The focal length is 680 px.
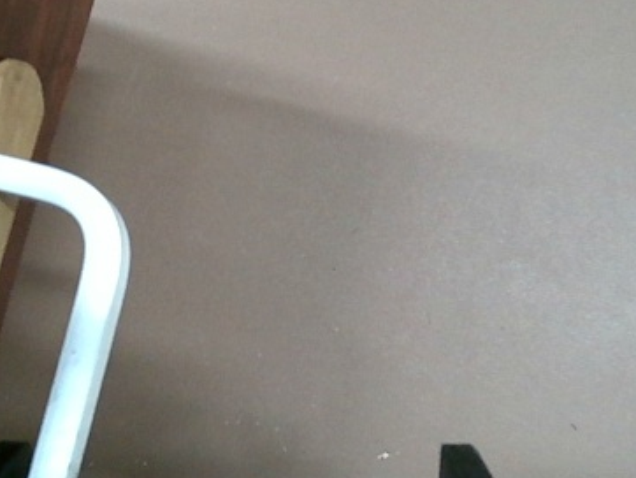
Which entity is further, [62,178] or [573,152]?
[573,152]

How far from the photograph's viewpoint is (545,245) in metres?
0.284

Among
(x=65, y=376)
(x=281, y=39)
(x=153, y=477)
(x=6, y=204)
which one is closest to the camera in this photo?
(x=65, y=376)

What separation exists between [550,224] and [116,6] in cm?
20.8

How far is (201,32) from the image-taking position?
293 millimetres

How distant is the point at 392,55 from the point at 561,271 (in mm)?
114

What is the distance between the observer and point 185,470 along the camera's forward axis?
271mm

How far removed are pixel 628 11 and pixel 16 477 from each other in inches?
11.48

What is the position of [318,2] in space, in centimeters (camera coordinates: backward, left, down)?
(-29.5, 0.0, -10.3)

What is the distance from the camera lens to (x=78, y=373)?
0.133 m

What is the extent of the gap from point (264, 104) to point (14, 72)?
0.483 feet

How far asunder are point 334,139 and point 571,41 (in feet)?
0.363

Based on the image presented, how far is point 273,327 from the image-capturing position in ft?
0.912

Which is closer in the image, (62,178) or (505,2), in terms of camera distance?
(62,178)

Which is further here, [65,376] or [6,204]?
[6,204]

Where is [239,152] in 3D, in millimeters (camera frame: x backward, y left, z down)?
(-287, 33, -37)

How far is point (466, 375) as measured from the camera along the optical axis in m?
0.277

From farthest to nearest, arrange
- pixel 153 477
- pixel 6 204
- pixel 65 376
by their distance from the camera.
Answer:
pixel 153 477, pixel 6 204, pixel 65 376

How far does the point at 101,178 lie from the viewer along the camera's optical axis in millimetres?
284

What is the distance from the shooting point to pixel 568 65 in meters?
0.293

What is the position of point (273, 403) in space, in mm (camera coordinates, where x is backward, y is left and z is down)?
(-275, 18, 66)

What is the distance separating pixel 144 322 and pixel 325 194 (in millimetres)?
92

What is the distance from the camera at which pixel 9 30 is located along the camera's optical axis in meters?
0.152
